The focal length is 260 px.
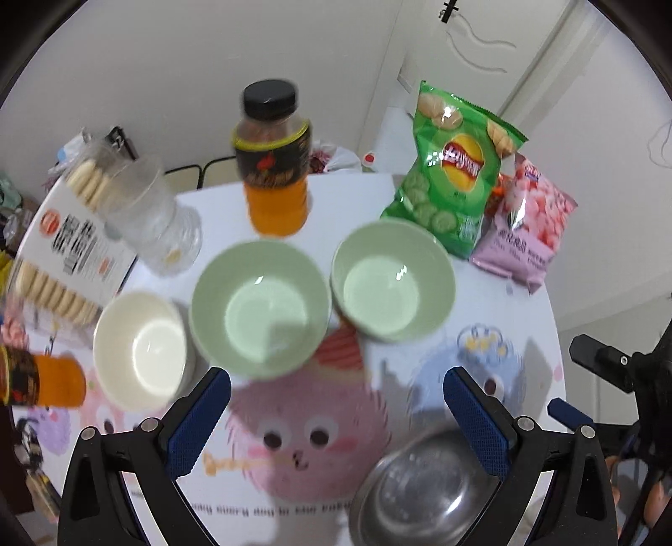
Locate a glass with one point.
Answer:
(155,219)

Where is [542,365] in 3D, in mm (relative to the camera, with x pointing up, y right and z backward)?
(-105, 300, -280)

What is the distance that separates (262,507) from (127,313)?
0.24 m

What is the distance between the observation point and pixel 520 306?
30.2cm

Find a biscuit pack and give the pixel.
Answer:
[67, 251]

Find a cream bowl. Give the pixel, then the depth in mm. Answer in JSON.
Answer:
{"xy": [140, 350], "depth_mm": 220}

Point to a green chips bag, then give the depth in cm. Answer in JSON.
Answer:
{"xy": [454, 167], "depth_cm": 21.7}

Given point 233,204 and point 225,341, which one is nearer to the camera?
point 225,341

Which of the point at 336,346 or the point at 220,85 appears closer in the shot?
the point at 336,346

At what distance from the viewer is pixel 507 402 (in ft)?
0.85

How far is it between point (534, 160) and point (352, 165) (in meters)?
0.83

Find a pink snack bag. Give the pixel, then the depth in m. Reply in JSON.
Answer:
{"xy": [524, 227], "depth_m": 0.253}

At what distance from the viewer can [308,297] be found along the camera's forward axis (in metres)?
0.25

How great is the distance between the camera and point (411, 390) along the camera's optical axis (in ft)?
0.82

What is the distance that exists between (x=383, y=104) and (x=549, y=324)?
0.86 metres

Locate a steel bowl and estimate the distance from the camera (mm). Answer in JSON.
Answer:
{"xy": [424, 495], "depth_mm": 215}

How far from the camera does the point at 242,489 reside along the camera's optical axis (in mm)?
196

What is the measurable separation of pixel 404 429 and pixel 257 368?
162mm

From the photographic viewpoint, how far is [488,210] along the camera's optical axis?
0.33 metres

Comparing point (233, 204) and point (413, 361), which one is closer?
point (413, 361)

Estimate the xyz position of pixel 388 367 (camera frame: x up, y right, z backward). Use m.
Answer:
(-0.076, 0.053, -0.256)

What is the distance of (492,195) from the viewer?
0.970 ft

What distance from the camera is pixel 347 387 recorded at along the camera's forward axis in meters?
0.24
